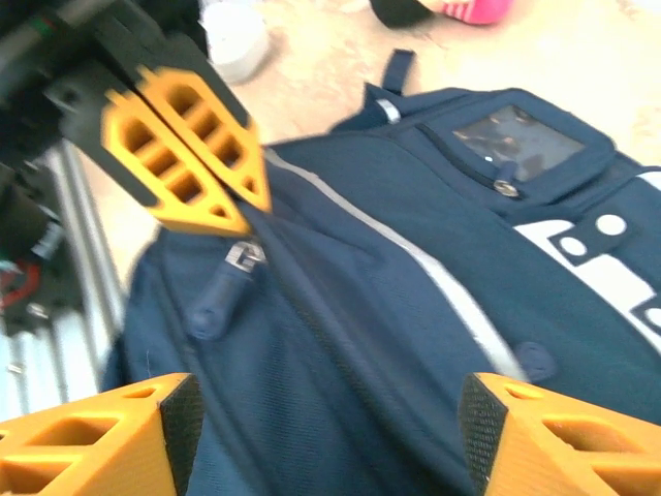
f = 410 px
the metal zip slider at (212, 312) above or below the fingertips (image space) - Above.
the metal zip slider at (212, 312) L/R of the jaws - Left.
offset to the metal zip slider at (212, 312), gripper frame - Left by 4.7 cm, then down by 2.2 cm, then forward by 6.0 cm.
